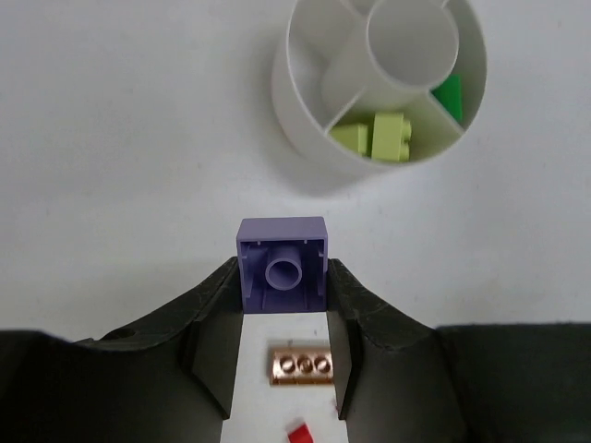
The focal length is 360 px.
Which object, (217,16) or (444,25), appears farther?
(217,16)

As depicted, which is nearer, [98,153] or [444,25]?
[444,25]

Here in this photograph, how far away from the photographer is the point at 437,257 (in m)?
0.356

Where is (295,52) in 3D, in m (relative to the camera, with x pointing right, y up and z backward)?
(-0.003, 0.144, -0.296)

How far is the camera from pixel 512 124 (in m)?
0.374

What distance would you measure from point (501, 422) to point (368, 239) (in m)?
0.314

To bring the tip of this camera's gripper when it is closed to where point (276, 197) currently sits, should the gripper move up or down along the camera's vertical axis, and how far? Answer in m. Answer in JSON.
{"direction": "up", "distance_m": 0.042}

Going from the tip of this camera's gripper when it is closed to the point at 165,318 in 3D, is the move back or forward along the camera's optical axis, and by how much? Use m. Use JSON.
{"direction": "back", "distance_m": 0.065}

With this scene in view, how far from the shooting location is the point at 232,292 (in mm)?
116

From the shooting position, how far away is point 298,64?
297 millimetres

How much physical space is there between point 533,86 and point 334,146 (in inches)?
11.30

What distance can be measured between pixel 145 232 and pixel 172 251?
1.04 inches

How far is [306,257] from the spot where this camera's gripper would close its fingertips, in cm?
2.0

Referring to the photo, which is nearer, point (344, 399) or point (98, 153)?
point (344, 399)

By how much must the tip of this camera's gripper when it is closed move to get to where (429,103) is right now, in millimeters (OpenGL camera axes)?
(96, 101, -98)

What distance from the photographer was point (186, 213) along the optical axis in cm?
30.2

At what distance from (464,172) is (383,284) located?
14.1 centimetres

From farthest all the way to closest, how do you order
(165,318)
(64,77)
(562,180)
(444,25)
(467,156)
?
(562,180) → (467,156) → (64,77) → (444,25) → (165,318)

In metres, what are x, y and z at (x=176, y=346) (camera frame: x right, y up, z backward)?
(-0.022, -0.022, -0.067)

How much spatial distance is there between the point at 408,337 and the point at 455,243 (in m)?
0.322

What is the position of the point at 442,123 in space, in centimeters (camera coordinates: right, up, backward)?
(10.2, 7.3, -25.4)

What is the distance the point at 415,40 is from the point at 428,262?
203mm

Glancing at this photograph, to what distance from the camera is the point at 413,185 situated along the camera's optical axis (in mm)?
349

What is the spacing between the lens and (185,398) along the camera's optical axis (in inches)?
2.76

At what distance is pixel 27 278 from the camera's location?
0.276m

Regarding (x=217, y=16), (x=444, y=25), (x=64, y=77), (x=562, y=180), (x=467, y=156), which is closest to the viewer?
(x=444, y=25)

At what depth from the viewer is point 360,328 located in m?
0.076
